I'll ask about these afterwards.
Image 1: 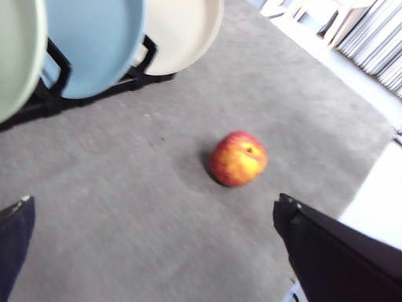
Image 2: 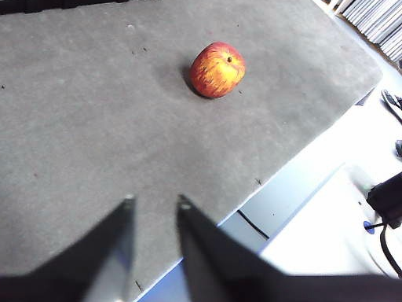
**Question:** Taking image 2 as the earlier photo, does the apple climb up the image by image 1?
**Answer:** no

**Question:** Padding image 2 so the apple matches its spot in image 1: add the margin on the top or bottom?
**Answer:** top

